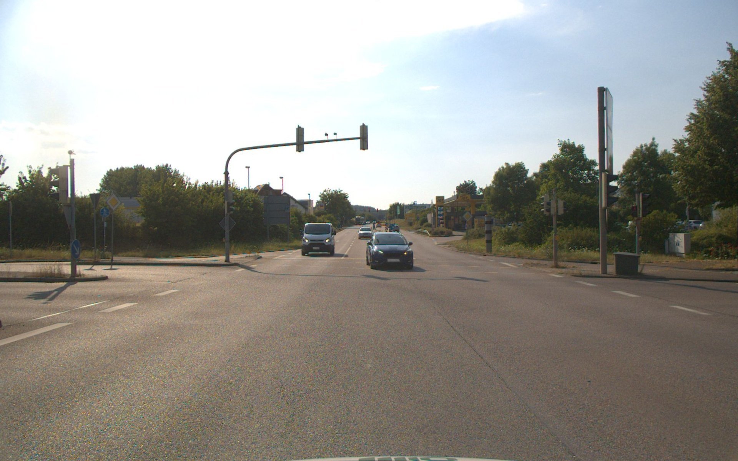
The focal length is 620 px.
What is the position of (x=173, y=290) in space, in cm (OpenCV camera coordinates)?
(-529, 159, 1625)

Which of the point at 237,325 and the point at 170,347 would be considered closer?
the point at 170,347

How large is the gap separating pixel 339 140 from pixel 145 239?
2247 centimetres

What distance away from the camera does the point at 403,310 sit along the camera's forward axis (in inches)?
486

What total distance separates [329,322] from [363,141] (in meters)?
20.2

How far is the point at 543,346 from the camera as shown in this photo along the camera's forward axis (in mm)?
8531

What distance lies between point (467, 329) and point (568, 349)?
206 cm

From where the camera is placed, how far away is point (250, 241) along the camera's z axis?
59.4 meters

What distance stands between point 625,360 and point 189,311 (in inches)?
315

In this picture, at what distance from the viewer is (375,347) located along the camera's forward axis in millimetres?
8426

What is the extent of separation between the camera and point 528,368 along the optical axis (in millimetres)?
7201

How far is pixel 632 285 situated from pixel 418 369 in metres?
13.2

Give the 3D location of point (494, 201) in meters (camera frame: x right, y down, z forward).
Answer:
(13.26, -2.72, 68.92)

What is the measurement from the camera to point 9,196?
41.7 m

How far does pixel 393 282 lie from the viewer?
1924 centimetres

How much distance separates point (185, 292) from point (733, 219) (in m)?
31.2

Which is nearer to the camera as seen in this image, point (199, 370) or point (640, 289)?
point (199, 370)

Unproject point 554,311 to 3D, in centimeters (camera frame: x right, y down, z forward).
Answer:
(358, 161, 1235)

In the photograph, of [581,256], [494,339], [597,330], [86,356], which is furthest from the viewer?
[581,256]

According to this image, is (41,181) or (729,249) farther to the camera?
(41,181)

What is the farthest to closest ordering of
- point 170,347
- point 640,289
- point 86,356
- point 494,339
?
point 640,289
point 494,339
point 170,347
point 86,356

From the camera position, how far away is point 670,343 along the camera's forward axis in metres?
8.88

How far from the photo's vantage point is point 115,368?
6.98 metres
